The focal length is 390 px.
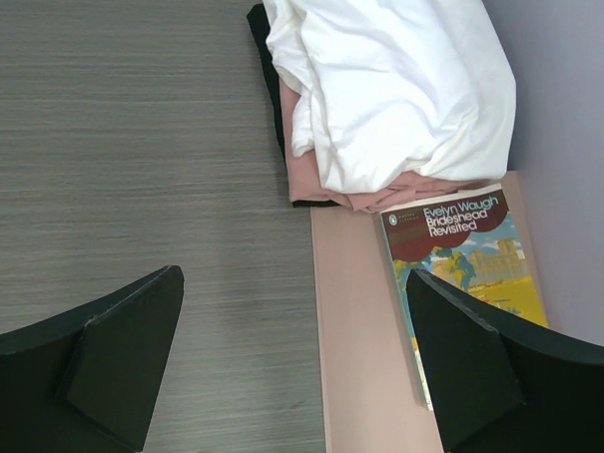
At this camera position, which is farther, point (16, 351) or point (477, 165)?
point (477, 165)

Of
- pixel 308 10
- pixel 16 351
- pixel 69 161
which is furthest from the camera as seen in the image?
pixel 69 161

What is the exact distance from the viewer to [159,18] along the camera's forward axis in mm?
441

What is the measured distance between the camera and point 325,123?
34.4 centimetres

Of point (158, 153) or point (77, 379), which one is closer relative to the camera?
point (77, 379)

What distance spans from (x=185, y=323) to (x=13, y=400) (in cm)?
31.7

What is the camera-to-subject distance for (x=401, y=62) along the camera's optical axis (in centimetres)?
36.5

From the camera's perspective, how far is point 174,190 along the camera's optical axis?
1.299ft

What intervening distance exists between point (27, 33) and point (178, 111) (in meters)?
0.182

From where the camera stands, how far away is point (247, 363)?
1.198 ft

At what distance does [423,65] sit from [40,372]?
38.9cm

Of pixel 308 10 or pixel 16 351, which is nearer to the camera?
pixel 16 351

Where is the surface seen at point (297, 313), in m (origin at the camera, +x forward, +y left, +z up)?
(0.383, 0.005, -0.086)

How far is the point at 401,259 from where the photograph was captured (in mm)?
383

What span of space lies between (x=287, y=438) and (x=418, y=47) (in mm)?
388

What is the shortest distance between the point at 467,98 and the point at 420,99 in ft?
0.164

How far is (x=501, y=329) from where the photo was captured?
8.6 centimetres

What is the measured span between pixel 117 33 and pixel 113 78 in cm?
5.7

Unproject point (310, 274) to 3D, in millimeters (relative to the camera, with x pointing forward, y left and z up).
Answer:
(394, -9, -49)

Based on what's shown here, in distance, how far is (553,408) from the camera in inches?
2.54

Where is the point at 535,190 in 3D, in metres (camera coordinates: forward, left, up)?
(0.412, -0.247, 0.039)

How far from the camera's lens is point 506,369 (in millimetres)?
79

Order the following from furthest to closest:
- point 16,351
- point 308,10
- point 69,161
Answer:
point 69,161, point 308,10, point 16,351
